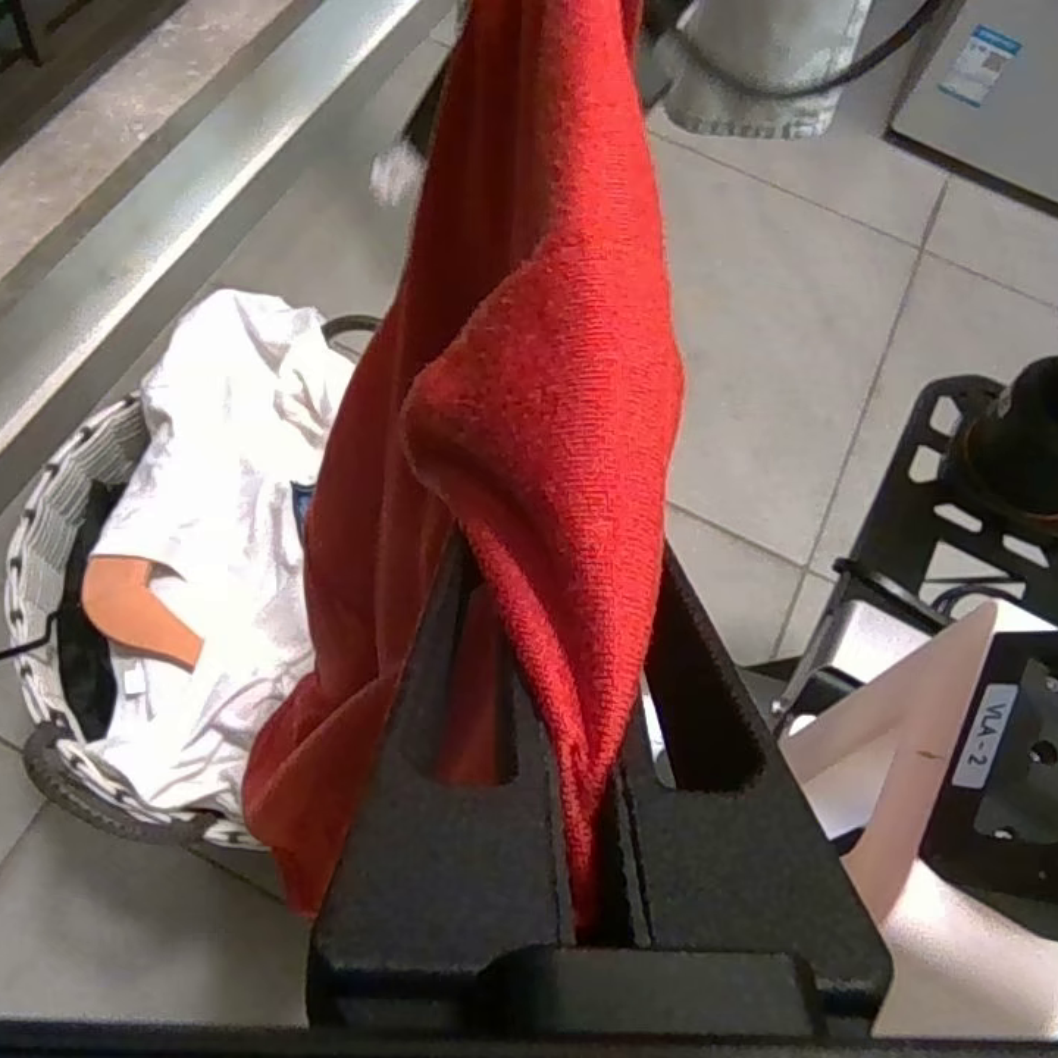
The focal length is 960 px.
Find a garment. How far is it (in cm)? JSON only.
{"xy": [244, 387], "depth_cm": 75.6}
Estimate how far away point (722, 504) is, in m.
1.197
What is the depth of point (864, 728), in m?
0.430
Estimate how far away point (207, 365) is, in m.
0.754
